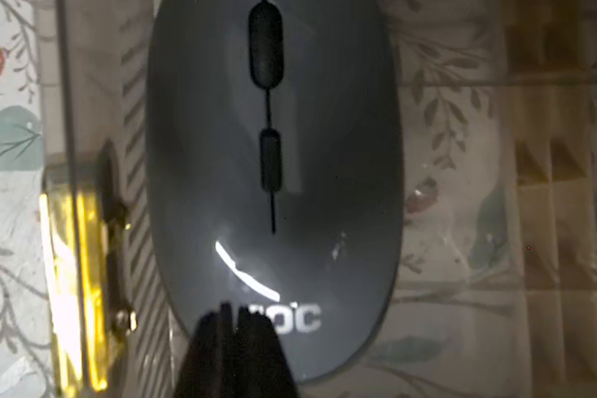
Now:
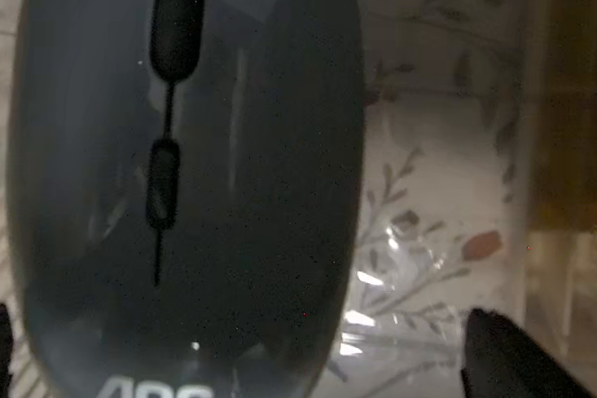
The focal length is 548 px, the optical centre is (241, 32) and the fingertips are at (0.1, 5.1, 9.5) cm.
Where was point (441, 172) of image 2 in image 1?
[432, 142]
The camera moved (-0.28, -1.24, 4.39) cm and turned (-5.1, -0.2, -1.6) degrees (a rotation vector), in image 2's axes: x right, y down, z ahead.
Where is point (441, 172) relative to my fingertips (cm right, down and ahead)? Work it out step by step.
In image 1: (432, 142)
Lens distortion: small
Without the rotation = (432, 142) rotated by (5.1, 0.2, 1.6) degrees = (429, 97)
Disparity in y = 97 - 172 = -75 px
Pixels from centre = 97 - 32 = 65 px
Depth = (focal length * move down - pixels from centre * move ahead) / disparity = (548 * (-1.24) - 65 * 4.39) / (-75) = (-679.52 - 285.35) / (-75) = -964.87 / (-75) = 12.9 cm
Right of the camera ≈ 4.7 cm
Down from the camera ≈ 3.1 cm
Offset = (right, down, depth) - fingertips = (4.7, 3.1, 12.9) - (0.1, 5.1, 9.5) = (4.6, -2.0, 3.4) cm
Would closing now pinch that exact spot? no
